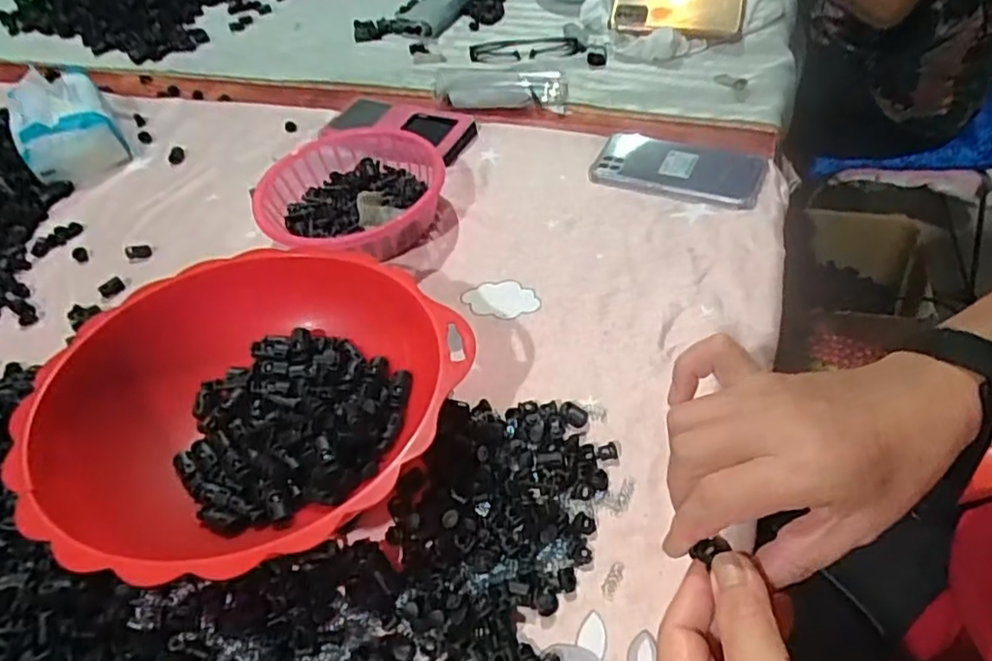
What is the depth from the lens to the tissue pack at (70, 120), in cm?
72.1
